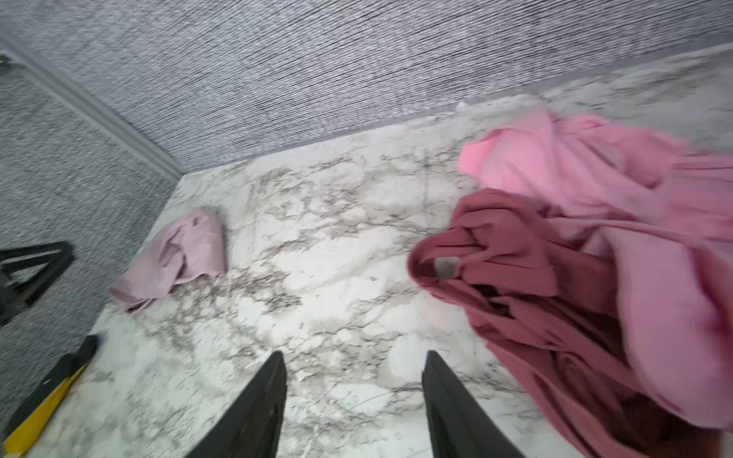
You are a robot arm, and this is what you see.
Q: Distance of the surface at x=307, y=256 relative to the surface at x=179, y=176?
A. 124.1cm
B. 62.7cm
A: B. 62.7cm
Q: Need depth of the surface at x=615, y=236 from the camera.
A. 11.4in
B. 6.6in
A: B. 6.6in
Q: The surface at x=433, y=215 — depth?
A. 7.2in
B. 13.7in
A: B. 13.7in
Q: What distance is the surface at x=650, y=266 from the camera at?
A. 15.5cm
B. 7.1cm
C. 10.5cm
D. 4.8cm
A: A. 15.5cm
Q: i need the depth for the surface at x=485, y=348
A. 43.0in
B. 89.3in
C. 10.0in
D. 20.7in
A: C. 10.0in
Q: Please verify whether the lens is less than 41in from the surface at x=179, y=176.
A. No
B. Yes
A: B. Yes
